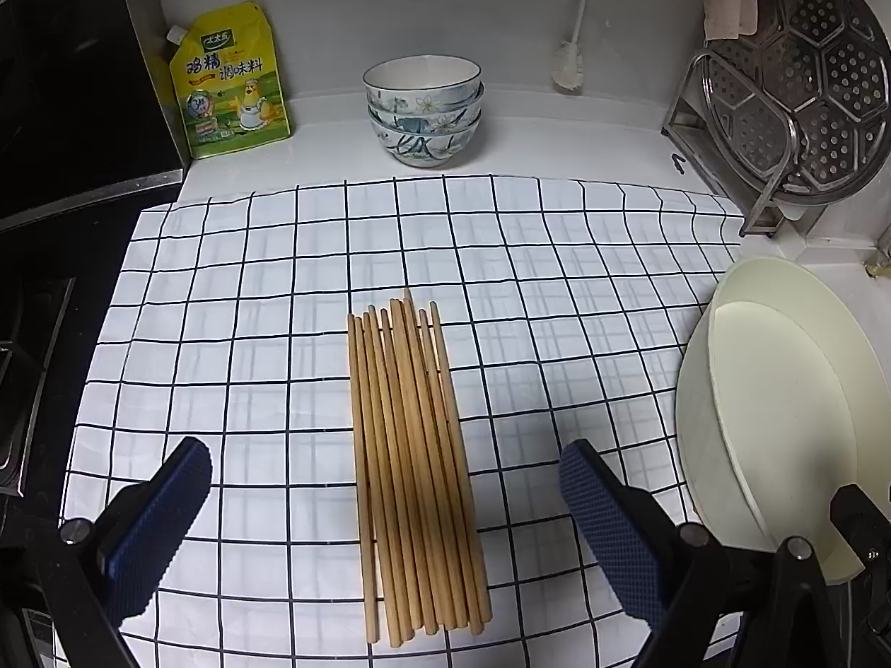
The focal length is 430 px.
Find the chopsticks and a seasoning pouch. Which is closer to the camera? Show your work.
Chopsticks: pixel (416, 469), depth ≈ 27.0 cm
Seasoning pouch: pixel (230, 83), depth ≈ 42.0 cm
Compare the depths: 27.0 < 42.0
Closer to the camera: chopsticks
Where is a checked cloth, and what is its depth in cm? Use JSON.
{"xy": [246, 341], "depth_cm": 32.7}
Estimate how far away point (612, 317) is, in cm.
33.5
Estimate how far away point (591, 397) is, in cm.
29.6
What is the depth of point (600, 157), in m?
0.465
